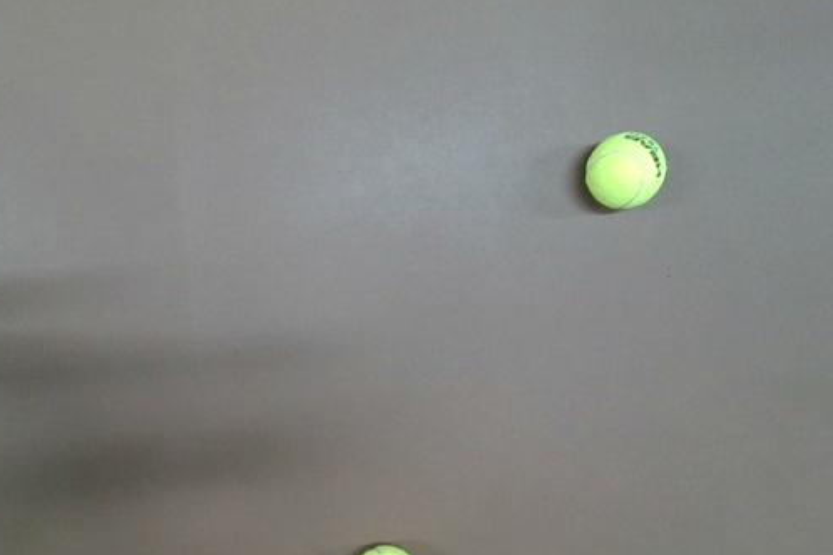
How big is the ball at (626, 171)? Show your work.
Real span ≈ 6.4 cm
Endpoints: (626, 132), (626, 208)
Apparent span = 208 - 132 = 76 px
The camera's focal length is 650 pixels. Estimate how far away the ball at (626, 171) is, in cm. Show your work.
Depth = focal length · real span / apparent span = 650 · 6.4 / 76 = 54.7 cm
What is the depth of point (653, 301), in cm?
63.1
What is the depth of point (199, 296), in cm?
63.4
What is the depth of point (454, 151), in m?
0.61
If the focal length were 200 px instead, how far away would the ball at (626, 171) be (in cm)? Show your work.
Depth = focal length · real span / apparent span = 200 · 6.4 / 76 = 16.8 cm
